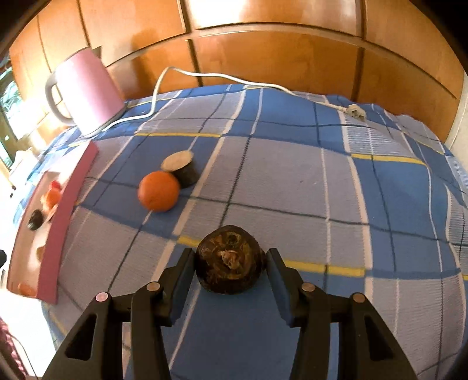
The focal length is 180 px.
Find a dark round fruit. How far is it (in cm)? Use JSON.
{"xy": [230, 259], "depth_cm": 10.7}
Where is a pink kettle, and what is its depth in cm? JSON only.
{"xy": [93, 100], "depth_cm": 28.7}
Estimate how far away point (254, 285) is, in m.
0.123
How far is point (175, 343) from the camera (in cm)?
9.8
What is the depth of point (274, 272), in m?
0.094
